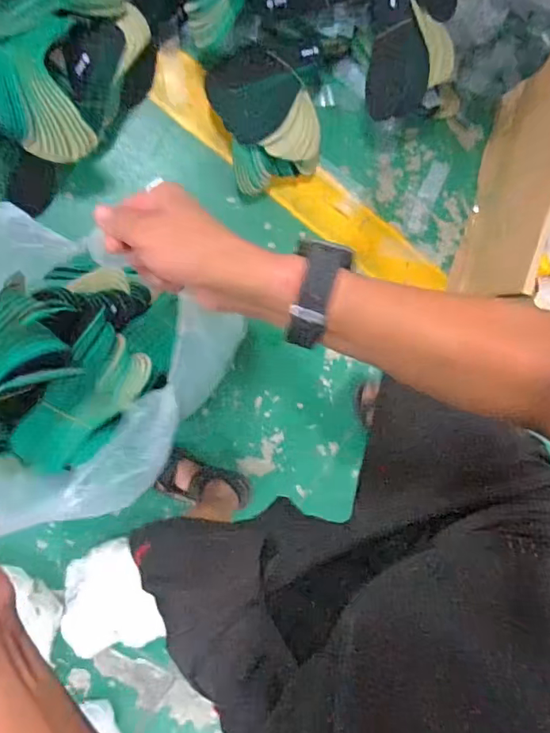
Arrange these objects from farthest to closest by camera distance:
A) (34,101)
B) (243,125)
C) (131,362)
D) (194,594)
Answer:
(243,125), (34,101), (131,362), (194,594)

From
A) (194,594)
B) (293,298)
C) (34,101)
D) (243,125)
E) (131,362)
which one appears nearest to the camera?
(293,298)

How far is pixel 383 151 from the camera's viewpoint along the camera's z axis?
111.5 cm

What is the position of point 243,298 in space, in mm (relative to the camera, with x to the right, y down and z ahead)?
(-20, -44, 320)

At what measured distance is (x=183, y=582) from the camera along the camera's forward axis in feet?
1.932

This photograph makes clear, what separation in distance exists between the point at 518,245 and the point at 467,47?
20.59 inches

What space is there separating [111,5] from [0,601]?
3.370 ft

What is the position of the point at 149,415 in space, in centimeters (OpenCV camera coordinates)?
(-16.4, 6.5, 64.7)

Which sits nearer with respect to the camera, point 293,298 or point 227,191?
point 293,298

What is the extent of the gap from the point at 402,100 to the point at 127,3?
22.73 inches

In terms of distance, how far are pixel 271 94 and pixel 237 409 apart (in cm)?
66.5

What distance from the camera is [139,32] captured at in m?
0.979

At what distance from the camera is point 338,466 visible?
46.40 inches

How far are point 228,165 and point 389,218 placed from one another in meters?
0.384

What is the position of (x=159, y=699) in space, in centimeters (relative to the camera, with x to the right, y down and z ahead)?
(-27.0, 78.1, 116.3)

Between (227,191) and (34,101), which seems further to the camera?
(227,191)

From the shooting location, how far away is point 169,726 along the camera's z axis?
115.1 cm

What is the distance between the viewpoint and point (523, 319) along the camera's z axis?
0.332m

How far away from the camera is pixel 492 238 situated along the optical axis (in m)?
1.031

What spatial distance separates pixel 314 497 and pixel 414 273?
579 mm

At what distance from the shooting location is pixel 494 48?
111.9cm

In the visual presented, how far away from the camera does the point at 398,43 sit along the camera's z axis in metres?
0.993
